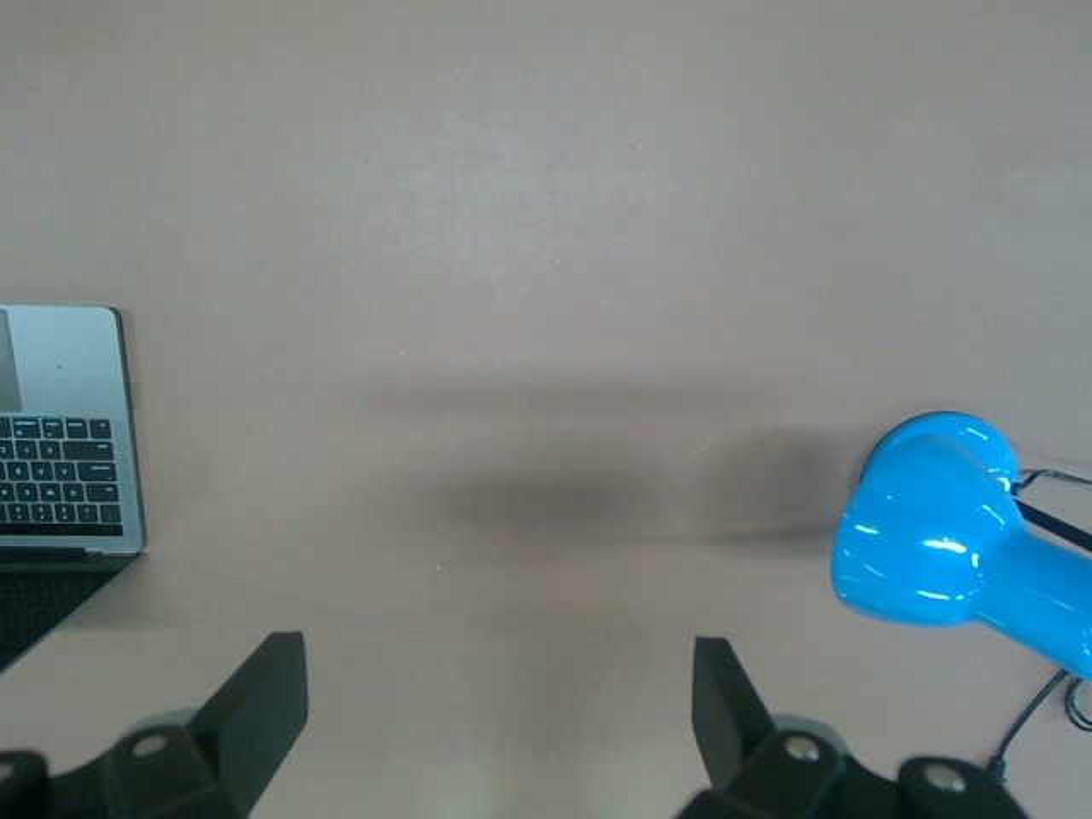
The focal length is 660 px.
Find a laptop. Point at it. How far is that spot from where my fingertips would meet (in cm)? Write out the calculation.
Where the fingertips would meet: pixel (506, 652), depth ≈ 16.4 cm
Laptop: pixel (70, 485), depth ≈ 55.3 cm
Forward = object depth − fingertip depth = 55.3 − 16.4 = 38.9 cm
Right of the fingertips ≈ -39.5 cm
Down from the fingertips ≈ 0.2 cm
Straight-line distance = √(forward² + right² + down²) = √(38.9² + (-39.5)² + 0.2²) = 55.4 cm
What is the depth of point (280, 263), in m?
0.530
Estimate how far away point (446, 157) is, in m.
0.519
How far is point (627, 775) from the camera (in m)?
0.639
